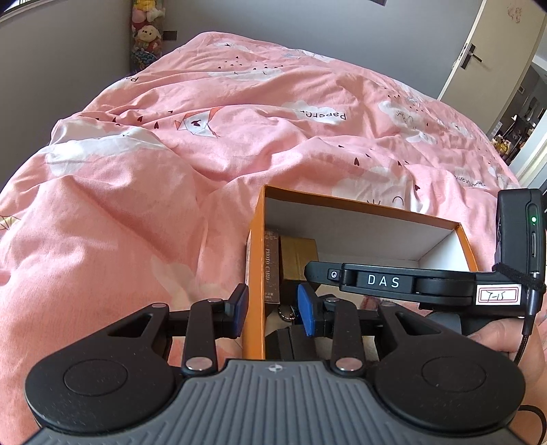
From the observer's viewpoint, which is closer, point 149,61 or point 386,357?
point 386,357

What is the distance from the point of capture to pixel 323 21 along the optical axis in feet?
4.625

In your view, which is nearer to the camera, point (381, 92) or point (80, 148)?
point (80, 148)

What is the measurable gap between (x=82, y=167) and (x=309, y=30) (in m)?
1.944

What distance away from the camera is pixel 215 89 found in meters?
0.519

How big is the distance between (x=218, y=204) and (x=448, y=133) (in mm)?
971

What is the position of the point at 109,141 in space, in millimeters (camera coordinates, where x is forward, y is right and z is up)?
(276, -221, 117)

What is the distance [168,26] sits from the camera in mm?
1437

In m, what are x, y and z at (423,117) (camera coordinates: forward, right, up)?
(0.744, 0.539, 0.400)

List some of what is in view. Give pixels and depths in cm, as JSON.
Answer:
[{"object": "pink printed duvet", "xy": [137, 205], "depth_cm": 25.2}]

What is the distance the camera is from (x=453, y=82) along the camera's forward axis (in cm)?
148.2

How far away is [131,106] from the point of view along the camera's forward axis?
1.494ft

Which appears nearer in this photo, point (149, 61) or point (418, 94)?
point (418, 94)

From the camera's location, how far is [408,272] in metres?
0.129

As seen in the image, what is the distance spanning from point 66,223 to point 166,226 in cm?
11.6

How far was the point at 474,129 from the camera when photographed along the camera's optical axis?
102.5cm

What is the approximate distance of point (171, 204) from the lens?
0.276 meters

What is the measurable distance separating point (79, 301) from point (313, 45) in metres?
2.089
